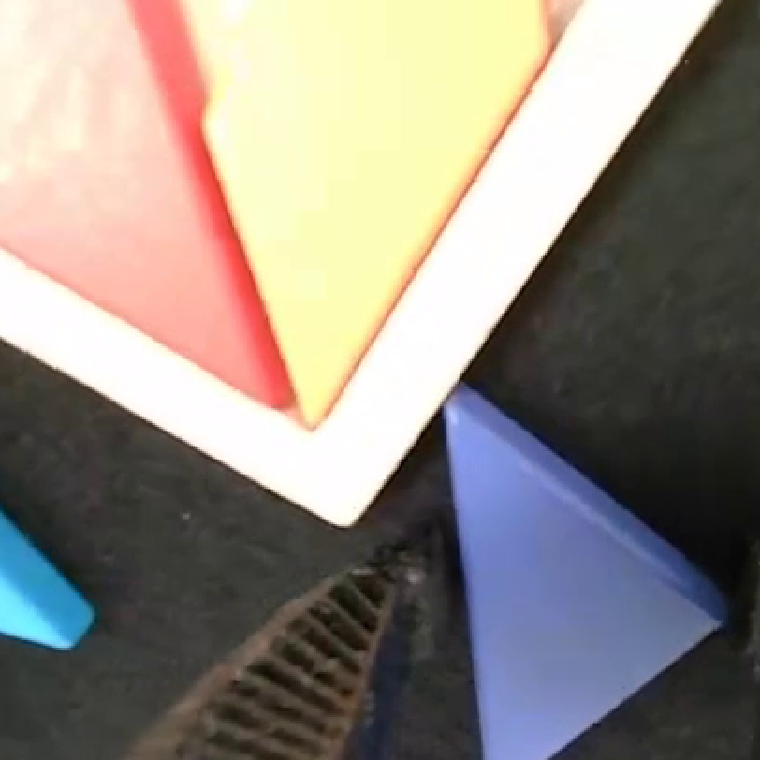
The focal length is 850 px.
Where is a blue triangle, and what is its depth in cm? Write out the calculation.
Location: (586, 603)
Endpoints: (468, 593), (693, 568)
Apparent span = √((693 - 468)² + (593 - 568)²) = 226 px
Physical span ≈ 3.0 cm
Distance from the camera = focal length · physical span / apparent span = 850 · 3.0 / 226 = 11.3 cm
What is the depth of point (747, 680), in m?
0.126
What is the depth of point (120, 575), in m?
0.122
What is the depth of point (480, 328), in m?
0.097
